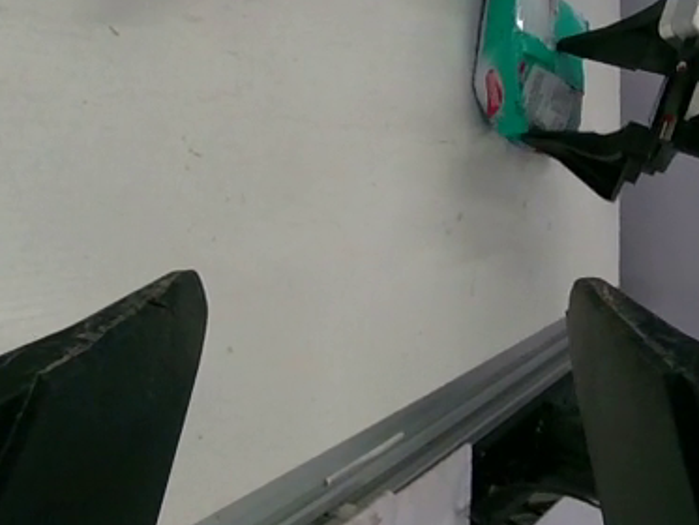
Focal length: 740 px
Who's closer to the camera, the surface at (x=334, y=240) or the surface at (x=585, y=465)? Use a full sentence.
Comparing the surface at (x=334, y=240) and the surface at (x=585, y=465), the smaller distance from the camera belongs to the surface at (x=334, y=240).
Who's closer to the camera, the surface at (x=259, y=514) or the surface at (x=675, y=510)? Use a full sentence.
Comparing the surface at (x=259, y=514) and the surface at (x=675, y=510), the smaller distance from the camera belongs to the surface at (x=675, y=510).
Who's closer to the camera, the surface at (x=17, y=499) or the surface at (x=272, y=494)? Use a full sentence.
Comparing the surface at (x=17, y=499) and the surface at (x=272, y=494), the smaller distance from the camera belongs to the surface at (x=17, y=499).
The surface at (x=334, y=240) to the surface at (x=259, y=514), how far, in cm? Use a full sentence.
As the crow flies, the surface at (x=334, y=240) to the surface at (x=259, y=514) is 13 centimetres.
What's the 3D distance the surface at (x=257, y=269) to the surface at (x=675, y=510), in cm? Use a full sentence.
Between the surface at (x=257, y=269) and the surface at (x=675, y=510), the distance is 26 centimetres.
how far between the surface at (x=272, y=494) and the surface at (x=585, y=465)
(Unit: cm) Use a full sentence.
From the surface at (x=272, y=494) to the surface at (x=585, y=465) it is 28 centimetres.
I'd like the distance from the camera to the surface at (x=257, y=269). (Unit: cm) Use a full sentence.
Looking through the camera, the surface at (x=257, y=269) is about 34 centimetres away.
